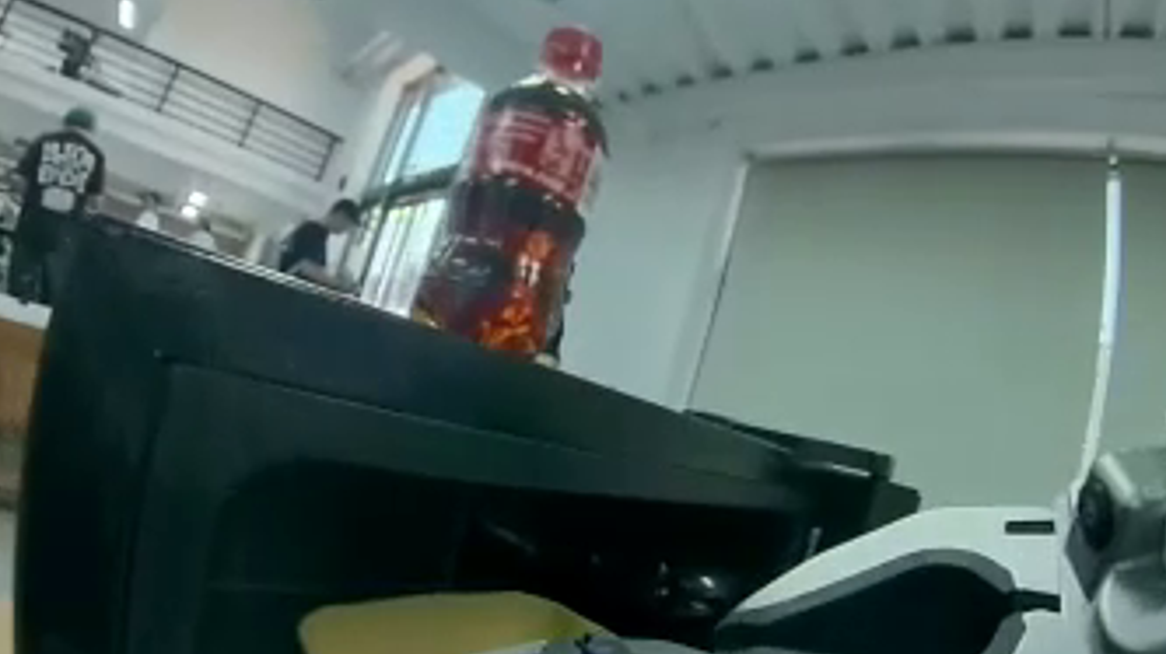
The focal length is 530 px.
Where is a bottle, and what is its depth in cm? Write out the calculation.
Location: (495, 281)
Edge pixels: (458, 168), (591, 202)
Size in the image = sqrt((591 - 458)**2 + (202 - 168)**2) = 137 px
Physical size ~ 5.6 cm
Distance = focal length * physical size / size in the image = 530 * 5.6 / 137 = 21.7 cm
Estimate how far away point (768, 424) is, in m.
2.241
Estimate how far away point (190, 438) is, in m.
0.087
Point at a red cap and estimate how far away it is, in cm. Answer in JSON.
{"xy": [572, 50], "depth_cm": 22.1}
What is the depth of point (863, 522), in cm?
28.9
